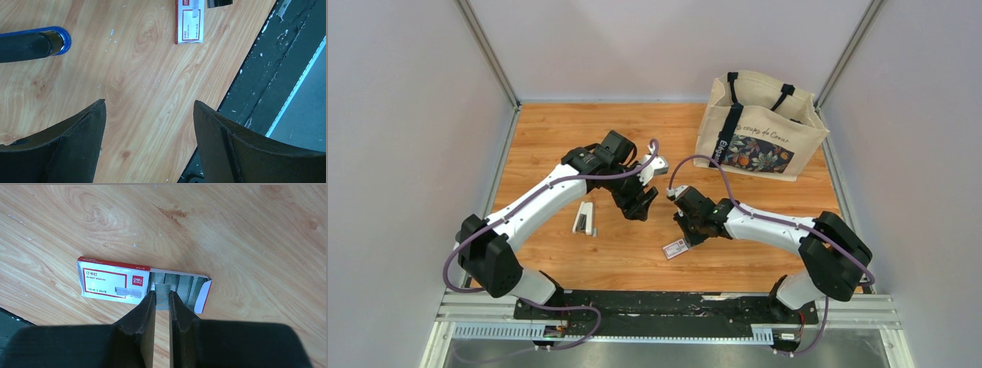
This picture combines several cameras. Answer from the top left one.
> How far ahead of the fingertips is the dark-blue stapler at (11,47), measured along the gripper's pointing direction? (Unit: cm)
~7.4 cm
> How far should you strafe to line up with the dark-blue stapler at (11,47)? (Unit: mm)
142 mm left
